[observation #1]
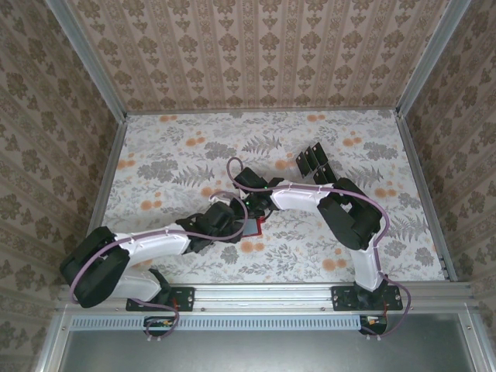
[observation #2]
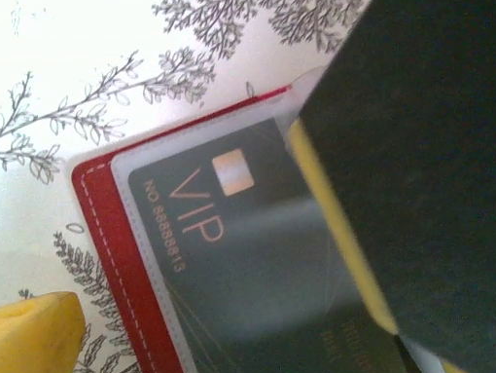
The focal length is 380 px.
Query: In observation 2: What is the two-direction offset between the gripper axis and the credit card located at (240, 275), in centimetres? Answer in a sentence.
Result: Shift 0.8 cm to the left and 0.3 cm up.
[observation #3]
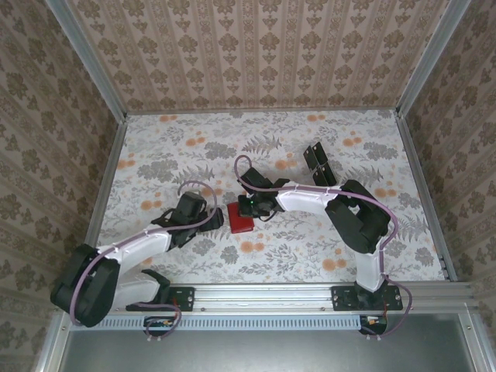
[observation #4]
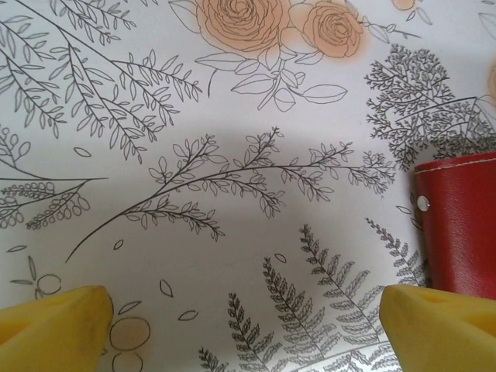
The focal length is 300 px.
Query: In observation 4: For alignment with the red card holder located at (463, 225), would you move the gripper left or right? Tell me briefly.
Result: right
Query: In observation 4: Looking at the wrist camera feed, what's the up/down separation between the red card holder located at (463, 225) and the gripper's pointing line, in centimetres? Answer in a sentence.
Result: Go 0.6 cm up.
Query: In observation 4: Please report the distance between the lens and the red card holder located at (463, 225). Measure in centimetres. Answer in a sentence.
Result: I'd estimate 11.8 cm.
